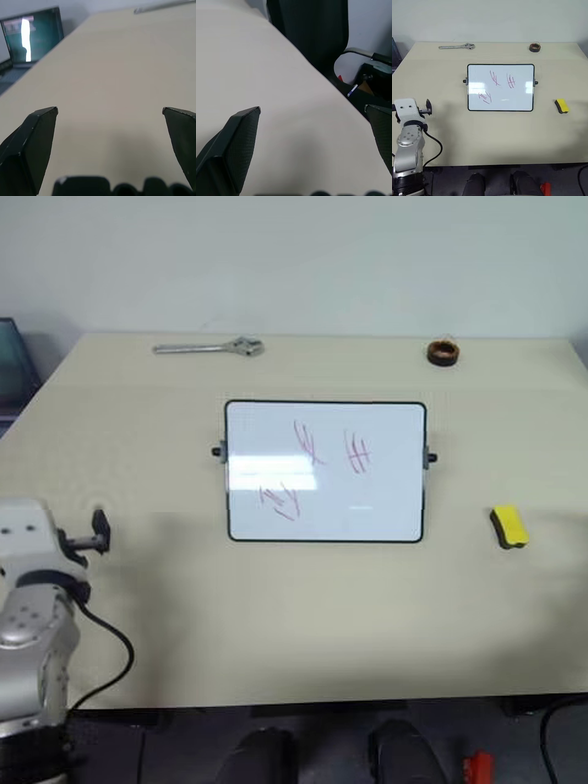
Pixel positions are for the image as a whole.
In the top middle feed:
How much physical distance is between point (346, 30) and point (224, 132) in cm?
81.1

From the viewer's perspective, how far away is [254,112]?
94mm

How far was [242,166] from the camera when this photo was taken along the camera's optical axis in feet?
0.251

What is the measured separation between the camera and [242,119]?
0.249 feet

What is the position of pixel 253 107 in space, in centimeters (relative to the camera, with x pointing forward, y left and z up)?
(10.1, 2.5, -0.6)

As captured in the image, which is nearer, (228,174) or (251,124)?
(228,174)

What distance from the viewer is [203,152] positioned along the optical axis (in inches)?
2.40

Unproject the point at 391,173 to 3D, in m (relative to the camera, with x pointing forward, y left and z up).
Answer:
(0.078, -0.048, -0.037)

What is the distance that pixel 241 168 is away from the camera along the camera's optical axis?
0.247 ft

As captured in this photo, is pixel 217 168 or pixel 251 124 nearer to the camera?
pixel 217 168

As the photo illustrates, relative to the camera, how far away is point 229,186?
0.220ft

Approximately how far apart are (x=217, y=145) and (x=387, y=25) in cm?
102.7

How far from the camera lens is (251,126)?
8.8 cm

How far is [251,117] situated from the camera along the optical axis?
0.291ft
